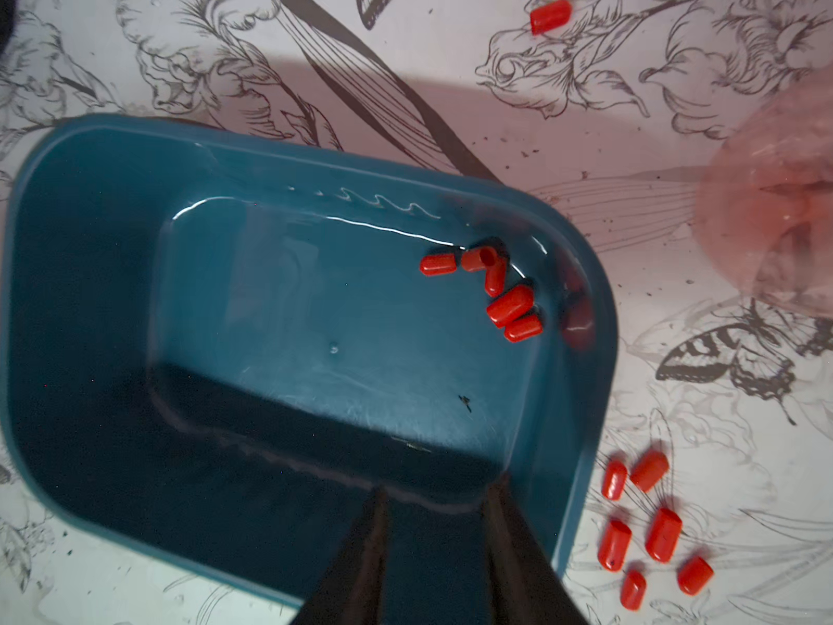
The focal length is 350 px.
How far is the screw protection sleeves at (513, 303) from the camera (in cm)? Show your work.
Real span ≈ 2.4 cm
Edges: (490, 318), (533, 291)
Apparent span = sqrt((533 - 490)^2 + (318 - 291)^2) = 51 px
Depth = focal length * real span / apparent span = 350 * 2.4 / 51 = 16.5 cm
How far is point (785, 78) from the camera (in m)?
0.159
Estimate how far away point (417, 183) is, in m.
0.119
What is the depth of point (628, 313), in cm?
17.6
